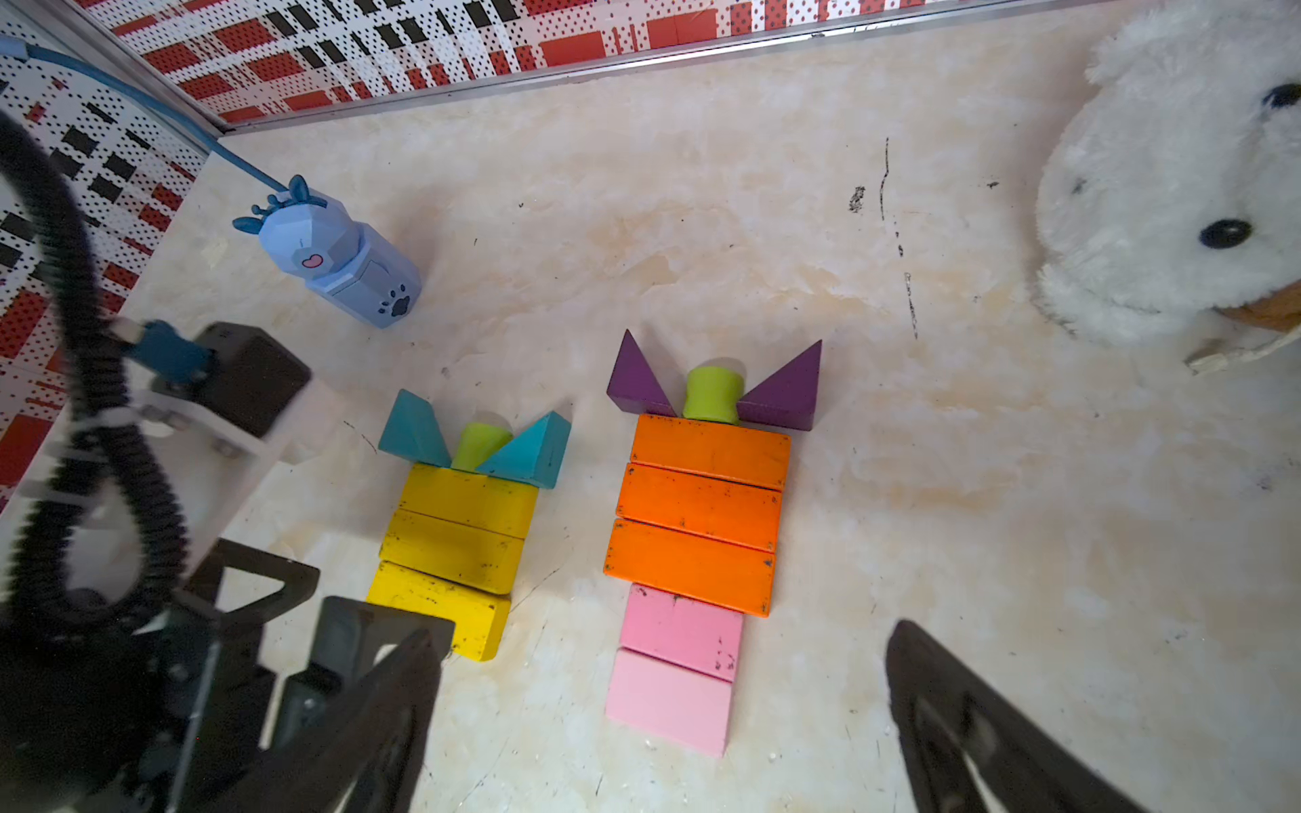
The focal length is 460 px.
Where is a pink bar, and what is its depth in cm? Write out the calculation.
Position in the image: (679, 631)
Opposite edges: (625, 615), (738, 648)
Size in pixels = sqrt((738 - 625)^2 + (648 - 615)^2) = 118 px
Real size: about 5.8 cm
Depth = focal length * real size / size in pixels = 460 * 5.8 / 118 = 22.6 cm
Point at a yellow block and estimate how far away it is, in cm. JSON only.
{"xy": [404, 588], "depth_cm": 27.6}
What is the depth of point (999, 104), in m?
0.31
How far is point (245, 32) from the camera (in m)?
0.49
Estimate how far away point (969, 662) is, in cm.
20.9
